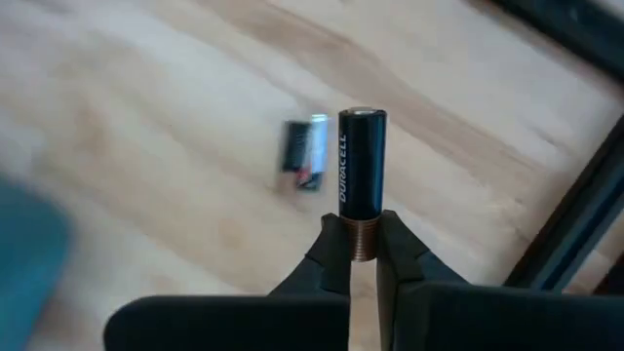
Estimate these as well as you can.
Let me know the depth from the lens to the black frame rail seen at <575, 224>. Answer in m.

0.194 m

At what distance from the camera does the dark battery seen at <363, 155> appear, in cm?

9.0 cm

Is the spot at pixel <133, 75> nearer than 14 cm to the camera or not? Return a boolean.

False

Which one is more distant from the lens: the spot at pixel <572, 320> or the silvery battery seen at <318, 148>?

The silvery battery seen at <318, 148>

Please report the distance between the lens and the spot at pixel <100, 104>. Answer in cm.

20.6 cm

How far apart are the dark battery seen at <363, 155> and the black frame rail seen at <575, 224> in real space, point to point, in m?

0.184 m

